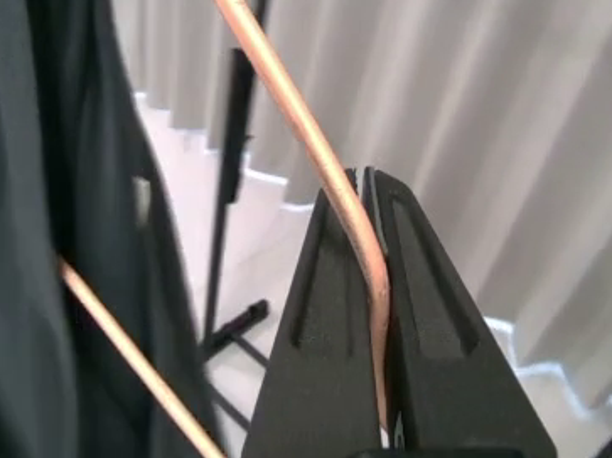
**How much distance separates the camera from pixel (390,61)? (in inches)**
around 52.1 inches

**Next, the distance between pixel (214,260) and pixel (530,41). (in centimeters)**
around 78.3 centimeters

